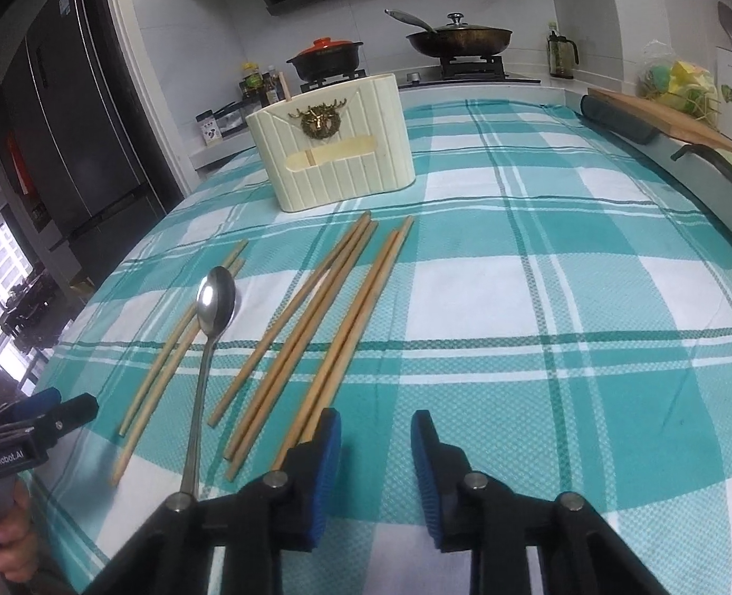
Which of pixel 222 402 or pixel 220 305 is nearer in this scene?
pixel 222 402

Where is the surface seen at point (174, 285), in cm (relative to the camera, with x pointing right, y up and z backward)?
(-20.8, 1.8, -31.1)

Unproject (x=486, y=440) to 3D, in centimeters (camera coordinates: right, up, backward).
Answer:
(5.3, -6.2, -12.4)

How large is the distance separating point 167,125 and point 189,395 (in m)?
0.888

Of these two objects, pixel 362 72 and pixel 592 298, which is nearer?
pixel 592 298

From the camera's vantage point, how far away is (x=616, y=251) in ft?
0.625

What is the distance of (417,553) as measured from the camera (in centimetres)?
9.4

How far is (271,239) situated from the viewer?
315 mm

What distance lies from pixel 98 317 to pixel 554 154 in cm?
64.0

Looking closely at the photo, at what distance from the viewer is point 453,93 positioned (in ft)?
2.019

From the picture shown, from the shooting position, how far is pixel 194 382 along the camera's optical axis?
0.636 ft

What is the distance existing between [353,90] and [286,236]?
0.520 ft

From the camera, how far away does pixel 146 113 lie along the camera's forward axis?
64.5cm

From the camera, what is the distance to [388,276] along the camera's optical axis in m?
0.225

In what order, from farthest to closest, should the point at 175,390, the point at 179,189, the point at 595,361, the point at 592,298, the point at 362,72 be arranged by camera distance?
the point at 362,72, the point at 179,189, the point at 175,390, the point at 592,298, the point at 595,361

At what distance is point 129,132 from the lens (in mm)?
688

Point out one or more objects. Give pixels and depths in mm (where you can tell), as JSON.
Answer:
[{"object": "wok", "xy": [459, 38]}, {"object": "steel spoon", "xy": [215, 298], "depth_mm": 231}, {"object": "wooden cutting board", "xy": [665, 114]}, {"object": "cream utensil holder", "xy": [338, 141], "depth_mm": 299}]

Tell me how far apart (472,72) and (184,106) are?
0.858 meters
